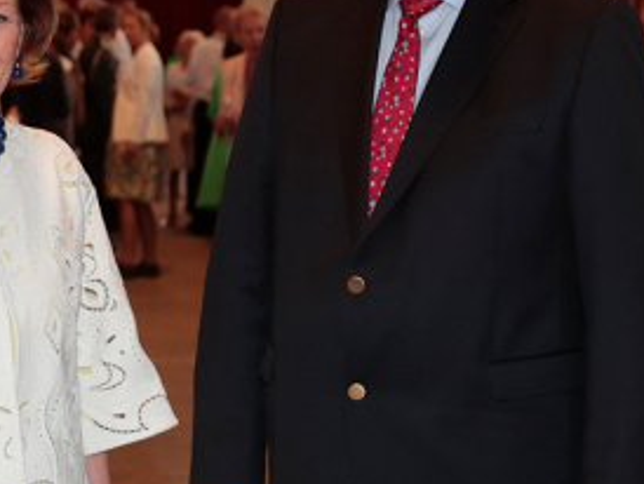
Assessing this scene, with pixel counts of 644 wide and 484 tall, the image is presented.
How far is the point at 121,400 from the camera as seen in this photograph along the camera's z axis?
2273mm

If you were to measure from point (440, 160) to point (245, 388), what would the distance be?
1.39 ft

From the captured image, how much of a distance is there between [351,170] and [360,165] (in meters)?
0.01

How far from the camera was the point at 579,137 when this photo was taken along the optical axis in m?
2.06

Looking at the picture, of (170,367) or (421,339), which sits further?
(170,367)

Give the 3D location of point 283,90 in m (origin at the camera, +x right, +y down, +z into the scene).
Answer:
(-0.05, -0.21, 2.28)

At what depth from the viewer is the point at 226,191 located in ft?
7.42

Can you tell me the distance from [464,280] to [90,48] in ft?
34.6

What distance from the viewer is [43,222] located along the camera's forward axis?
217 centimetres

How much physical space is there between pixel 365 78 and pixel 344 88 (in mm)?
32

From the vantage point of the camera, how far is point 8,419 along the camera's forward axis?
2.09m

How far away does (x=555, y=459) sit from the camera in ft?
6.91

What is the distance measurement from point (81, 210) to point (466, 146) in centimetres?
55

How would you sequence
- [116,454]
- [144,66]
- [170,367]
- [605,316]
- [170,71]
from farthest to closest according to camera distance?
1. [170,71]
2. [144,66]
3. [170,367]
4. [116,454]
5. [605,316]

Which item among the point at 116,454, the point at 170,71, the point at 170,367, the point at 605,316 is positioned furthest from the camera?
the point at 170,71

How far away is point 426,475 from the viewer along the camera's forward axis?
2.09 meters

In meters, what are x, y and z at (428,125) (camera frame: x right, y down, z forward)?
(0.14, -0.15, 2.10)

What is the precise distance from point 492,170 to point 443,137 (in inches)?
3.1

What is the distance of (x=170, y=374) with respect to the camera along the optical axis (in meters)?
8.06

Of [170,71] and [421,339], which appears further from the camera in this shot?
[170,71]

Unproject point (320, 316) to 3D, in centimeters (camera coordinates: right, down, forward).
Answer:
(0, 10, 213)

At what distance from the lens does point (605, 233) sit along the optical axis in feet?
6.71

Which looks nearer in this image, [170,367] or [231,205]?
[231,205]
